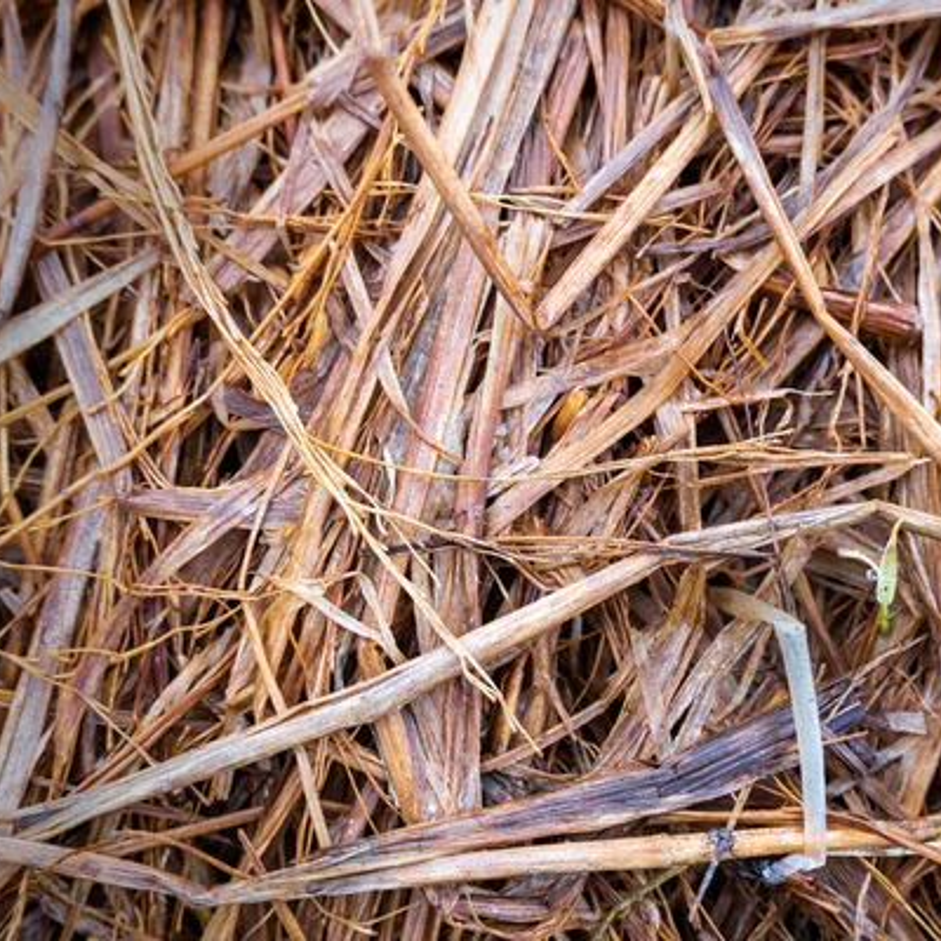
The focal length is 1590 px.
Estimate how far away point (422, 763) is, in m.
0.439
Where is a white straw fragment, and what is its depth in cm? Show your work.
Position in the image: (801, 723)
Opposite edges: (770, 605), (822, 864)
Apparent size = √((822 - 770)² + (864 - 605)²) = 264 px
Actual size ≈ 7.0 cm
Distance = focal length · actual size / apparent size = 1590 · 7.0 / 264 = 42.2 cm
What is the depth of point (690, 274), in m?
0.475
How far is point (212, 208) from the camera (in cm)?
48.4
